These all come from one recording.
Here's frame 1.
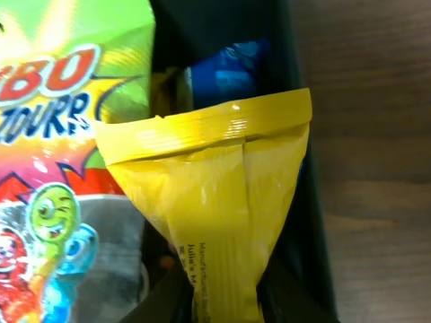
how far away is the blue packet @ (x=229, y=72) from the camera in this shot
~0.131 metres
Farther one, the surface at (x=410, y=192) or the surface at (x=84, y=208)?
the surface at (x=410, y=192)
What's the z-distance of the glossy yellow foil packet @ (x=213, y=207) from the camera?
~0.075 metres
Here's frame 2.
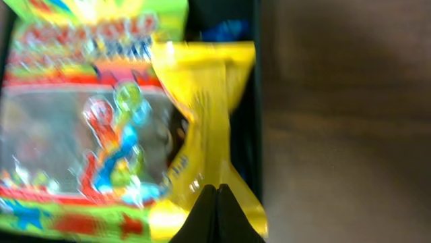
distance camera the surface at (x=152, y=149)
~0.134 metres
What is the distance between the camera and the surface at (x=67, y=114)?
~0.138 metres
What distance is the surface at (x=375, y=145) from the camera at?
~0.195 metres
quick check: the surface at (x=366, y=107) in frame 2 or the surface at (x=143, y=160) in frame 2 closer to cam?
the surface at (x=143, y=160) in frame 2
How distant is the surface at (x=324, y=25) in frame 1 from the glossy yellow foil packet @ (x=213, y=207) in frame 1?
~0.157 metres
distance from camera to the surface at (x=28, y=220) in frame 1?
~0.090 metres
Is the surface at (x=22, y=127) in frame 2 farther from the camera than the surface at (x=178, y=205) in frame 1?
yes
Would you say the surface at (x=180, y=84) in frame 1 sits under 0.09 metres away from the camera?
no
